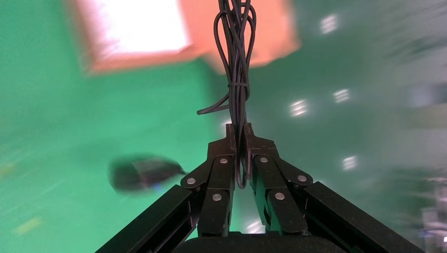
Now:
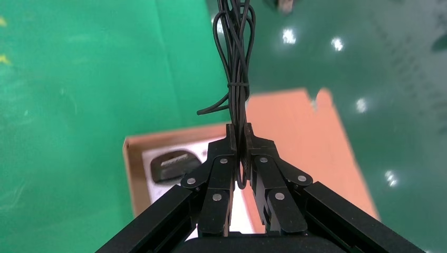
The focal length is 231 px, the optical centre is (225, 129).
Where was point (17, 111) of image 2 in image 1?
out of view
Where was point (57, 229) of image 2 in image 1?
out of view
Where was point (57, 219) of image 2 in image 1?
out of view
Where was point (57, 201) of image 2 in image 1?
out of view
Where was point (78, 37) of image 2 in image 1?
out of view
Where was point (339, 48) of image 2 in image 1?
out of view
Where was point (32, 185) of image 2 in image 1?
out of view
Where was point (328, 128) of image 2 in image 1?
out of view
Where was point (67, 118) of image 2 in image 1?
out of view
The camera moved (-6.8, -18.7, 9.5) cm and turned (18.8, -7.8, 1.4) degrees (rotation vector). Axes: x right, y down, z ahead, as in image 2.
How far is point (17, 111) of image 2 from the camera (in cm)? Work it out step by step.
Match in image 1: out of view, so can't triangulate
Depth ≈ 28.6 cm
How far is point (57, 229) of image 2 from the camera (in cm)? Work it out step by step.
Match in image 1: out of view, so can't triangulate
Depth ≈ 26.8 cm
